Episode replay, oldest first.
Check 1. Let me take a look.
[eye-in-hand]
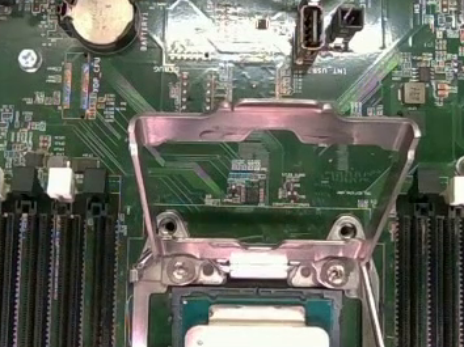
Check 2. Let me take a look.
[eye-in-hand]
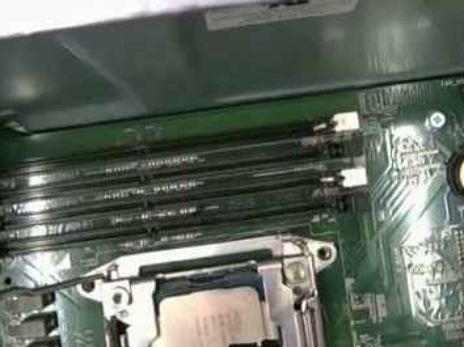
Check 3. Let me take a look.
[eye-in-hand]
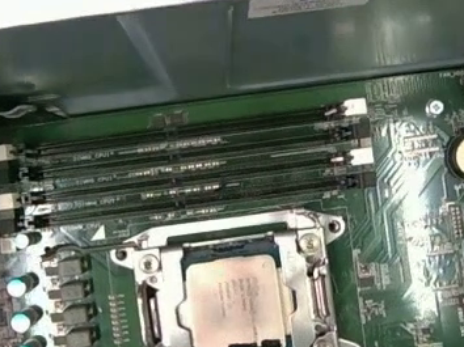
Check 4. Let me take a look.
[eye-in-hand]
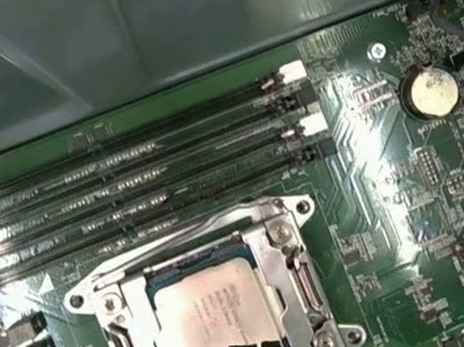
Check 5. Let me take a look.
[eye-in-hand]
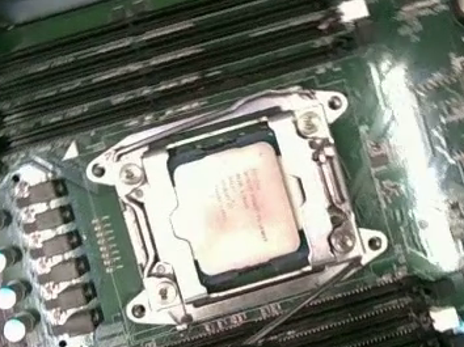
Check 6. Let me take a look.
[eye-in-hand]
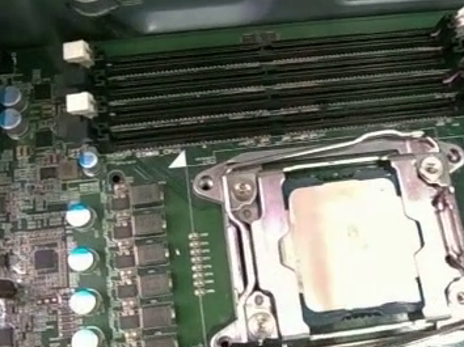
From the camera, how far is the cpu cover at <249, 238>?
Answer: It's 18.0cm away.
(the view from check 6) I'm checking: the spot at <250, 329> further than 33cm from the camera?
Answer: No.
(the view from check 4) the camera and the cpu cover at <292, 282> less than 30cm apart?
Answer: Yes.
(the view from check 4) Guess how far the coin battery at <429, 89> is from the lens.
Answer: Its depth is about 20.7cm.
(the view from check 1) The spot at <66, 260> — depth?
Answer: That's 15.8cm.
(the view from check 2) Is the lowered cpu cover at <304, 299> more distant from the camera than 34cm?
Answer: No.
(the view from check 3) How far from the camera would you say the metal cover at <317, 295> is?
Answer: 22.4cm.
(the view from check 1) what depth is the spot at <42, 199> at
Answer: That's 15.6cm.
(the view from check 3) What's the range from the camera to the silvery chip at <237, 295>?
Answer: Maybe 22.1cm.
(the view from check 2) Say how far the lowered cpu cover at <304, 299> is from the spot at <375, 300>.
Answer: My estimate is 3.0cm.
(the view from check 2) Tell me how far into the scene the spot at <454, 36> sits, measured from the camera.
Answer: I'd say 14.1cm.
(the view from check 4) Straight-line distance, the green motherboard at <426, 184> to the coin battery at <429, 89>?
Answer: It comes to 3.8cm.
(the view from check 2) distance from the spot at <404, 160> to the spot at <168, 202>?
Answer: It's about 9.6cm.
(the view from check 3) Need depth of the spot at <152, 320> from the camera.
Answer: Roughly 22.5cm.
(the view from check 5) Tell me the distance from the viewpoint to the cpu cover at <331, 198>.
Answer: I'd estimate 19.6cm.
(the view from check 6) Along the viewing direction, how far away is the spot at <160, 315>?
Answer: 17.0cm from the camera.
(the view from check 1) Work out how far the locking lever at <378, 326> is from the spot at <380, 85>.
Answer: Just about 7.5cm.
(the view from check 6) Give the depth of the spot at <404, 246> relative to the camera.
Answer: 18.0cm.
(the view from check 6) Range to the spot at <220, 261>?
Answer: It's roughly 18.2cm from the lens.
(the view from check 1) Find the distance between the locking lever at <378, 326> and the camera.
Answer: That's 15.8cm.
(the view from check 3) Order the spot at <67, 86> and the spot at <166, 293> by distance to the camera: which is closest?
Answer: That would be the spot at <67, 86>.
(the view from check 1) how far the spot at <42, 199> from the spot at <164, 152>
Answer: approx 3.9cm
